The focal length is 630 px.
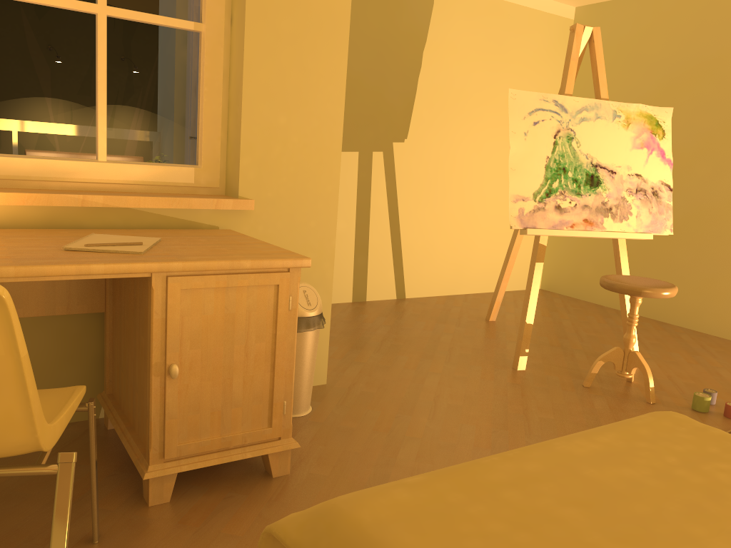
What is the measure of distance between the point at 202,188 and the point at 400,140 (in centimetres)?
228

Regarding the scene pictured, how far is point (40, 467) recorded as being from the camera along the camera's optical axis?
1259mm

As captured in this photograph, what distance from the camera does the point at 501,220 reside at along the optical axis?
5.27 m

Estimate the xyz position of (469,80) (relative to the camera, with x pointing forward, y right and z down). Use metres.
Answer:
(4.81, 0.79, -1.47)

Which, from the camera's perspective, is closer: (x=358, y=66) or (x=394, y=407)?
(x=394, y=407)

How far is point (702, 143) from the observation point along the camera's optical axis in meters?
4.43

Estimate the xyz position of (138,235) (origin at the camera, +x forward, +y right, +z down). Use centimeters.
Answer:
(213, -76, -13)

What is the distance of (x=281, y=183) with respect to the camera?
2599 millimetres

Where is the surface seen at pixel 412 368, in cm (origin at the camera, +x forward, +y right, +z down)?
(322, 24, 48)

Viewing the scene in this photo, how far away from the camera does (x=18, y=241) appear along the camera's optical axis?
1.84 meters

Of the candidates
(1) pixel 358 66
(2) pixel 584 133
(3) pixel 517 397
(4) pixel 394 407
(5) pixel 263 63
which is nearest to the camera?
(5) pixel 263 63

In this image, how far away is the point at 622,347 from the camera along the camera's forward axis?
393 centimetres

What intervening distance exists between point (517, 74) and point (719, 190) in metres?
1.75

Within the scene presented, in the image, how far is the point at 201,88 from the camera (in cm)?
249

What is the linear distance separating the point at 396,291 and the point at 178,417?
10.2ft

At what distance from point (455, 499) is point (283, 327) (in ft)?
3.00

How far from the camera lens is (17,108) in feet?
7.15

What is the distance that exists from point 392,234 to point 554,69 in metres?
2.05

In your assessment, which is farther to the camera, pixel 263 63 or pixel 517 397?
pixel 517 397

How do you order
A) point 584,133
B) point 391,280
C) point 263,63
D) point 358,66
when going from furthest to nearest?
point 391,280 → point 358,66 → point 584,133 → point 263,63

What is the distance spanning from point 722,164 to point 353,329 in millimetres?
2769

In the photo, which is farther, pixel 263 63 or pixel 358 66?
pixel 358 66

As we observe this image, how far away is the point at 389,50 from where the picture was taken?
172 inches
